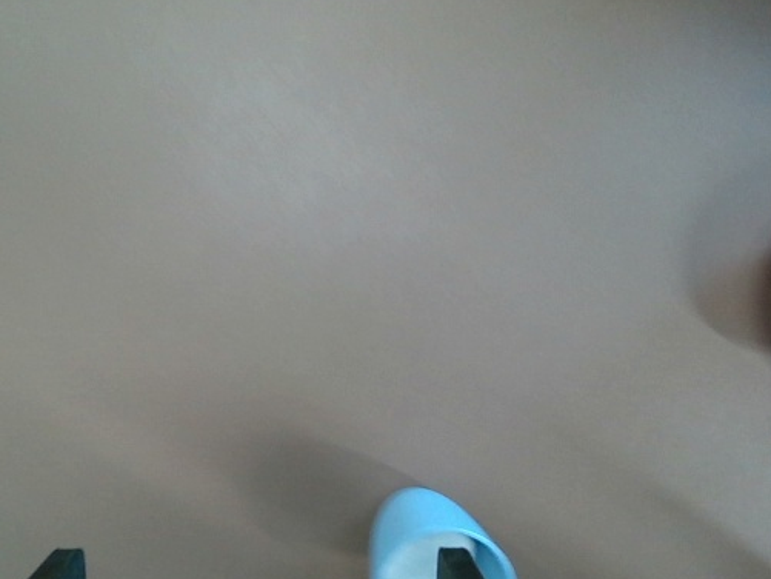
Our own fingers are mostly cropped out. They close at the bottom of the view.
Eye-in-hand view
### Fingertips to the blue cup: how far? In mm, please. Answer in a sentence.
The gap from the gripper tips to the blue cup is around 232mm.

